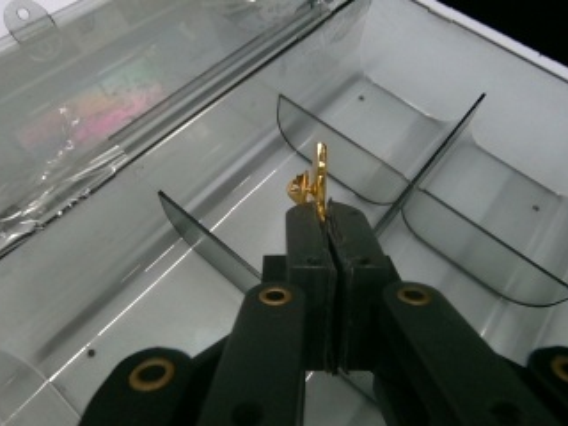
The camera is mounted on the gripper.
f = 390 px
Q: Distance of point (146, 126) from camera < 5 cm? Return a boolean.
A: False
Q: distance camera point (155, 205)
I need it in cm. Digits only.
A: 12.3
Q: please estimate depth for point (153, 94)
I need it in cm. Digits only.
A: 17.0
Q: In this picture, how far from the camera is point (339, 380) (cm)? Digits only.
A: 11.8
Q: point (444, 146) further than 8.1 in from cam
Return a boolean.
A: False
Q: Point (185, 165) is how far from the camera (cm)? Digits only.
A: 12.5
